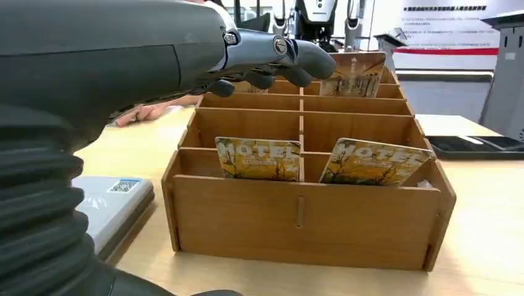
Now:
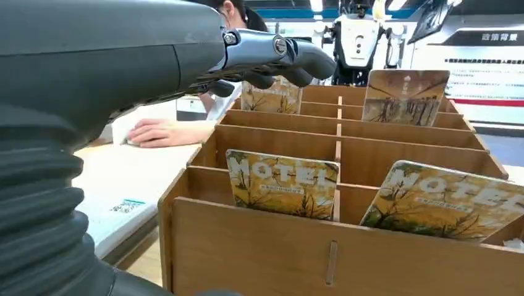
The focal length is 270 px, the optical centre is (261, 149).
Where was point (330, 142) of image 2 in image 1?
[295, 117]
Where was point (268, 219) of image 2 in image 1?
[251, 185]
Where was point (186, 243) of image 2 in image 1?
[188, 210]
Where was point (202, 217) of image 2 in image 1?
[199, 189]
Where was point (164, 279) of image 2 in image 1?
[172, 239]
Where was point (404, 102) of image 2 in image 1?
[352, 78]
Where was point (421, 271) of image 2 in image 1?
[362, 210]
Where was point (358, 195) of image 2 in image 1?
[317, 160]
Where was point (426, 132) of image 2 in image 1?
[370, 102]
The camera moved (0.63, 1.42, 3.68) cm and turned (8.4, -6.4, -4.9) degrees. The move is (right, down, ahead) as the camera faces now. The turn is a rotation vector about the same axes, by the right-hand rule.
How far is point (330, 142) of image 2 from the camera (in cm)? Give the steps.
Match in image 1: (295, 117)
Lens distortion: small
Without the rotation = (295, 117) rotated by (-8.4, 6.4, 4.9) degrees = (327, 161)
Parallax in y = 161 - 142 = 19 px
Pixels from centre = 161 - 149 = 12 px
Depth = (focal length * move down - pixels from centre * move ahead) / parallax = (270 * 1.42 - 12 * 3.68) / 19 = (383.4 - 44.16) / 19 = 339.24 / 19 = 17.9 cm
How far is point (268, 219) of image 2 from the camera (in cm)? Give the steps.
Match in image 1: (251, 185)
Lens distortion: small
Without the rotation = (251, 185) rotated by (-8.4, 6.4, 4.9) degrees = (276, 227)
Parallax in x = 276 - 268 = 8 px, too small to triangulate
Depth by eye ≈ 13.4 cm
